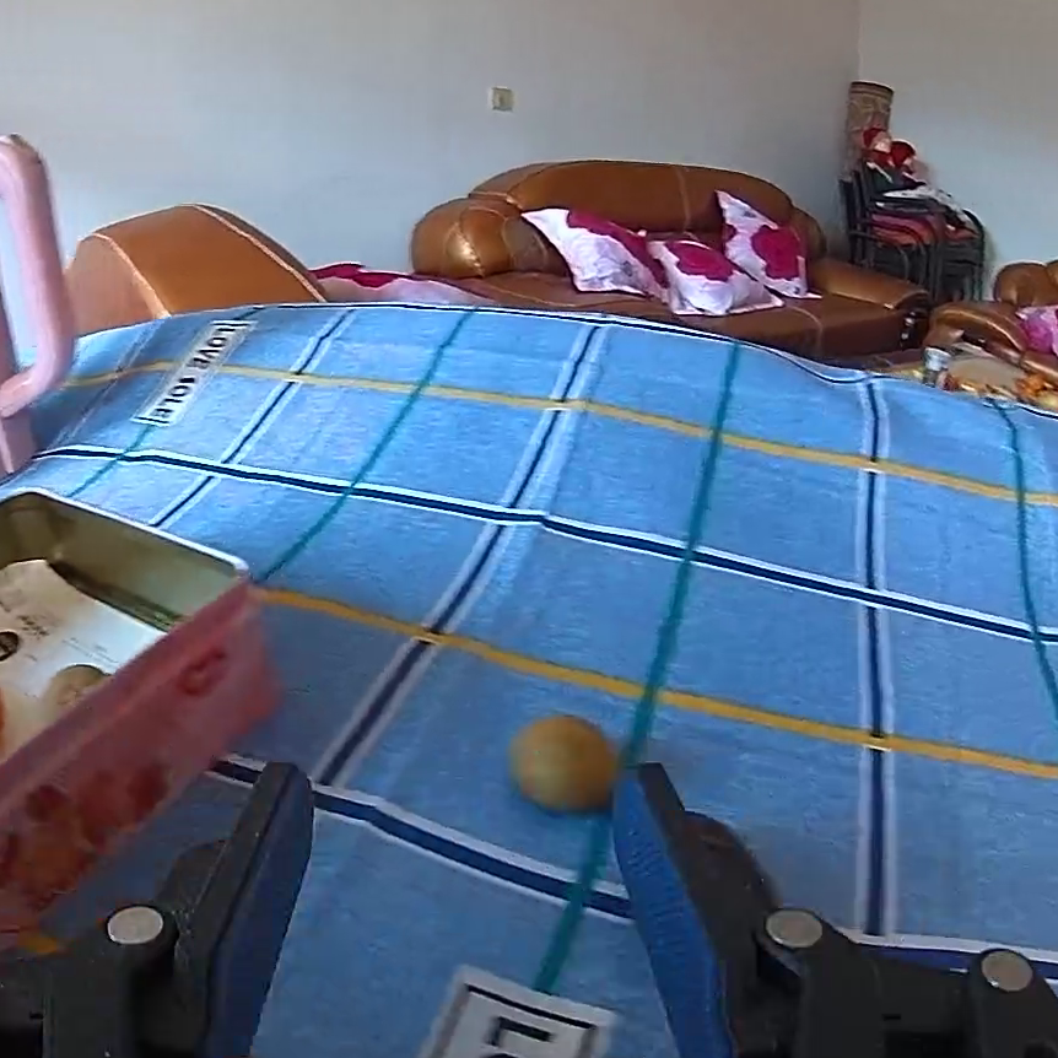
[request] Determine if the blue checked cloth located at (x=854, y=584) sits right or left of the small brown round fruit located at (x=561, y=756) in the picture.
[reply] right
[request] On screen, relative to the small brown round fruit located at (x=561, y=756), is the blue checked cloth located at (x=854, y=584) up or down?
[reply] up
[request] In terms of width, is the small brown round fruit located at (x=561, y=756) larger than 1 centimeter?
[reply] yep
